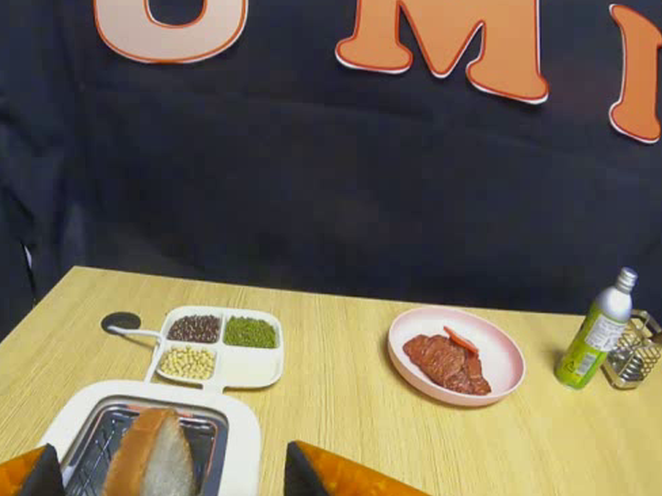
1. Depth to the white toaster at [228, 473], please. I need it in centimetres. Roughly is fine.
Maybe 20 centimetres.
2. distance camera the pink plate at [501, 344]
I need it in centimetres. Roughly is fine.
It's roughly 63 centimetres from the lens.
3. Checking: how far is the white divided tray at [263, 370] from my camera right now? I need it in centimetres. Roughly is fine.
Roughly 49 centimetres from the viewpoint.
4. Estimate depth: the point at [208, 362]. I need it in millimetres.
The depth is 483 millimetres.
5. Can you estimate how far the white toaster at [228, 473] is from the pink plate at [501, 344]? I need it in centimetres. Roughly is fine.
roughly 53 centimetres
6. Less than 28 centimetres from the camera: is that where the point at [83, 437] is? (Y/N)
Y
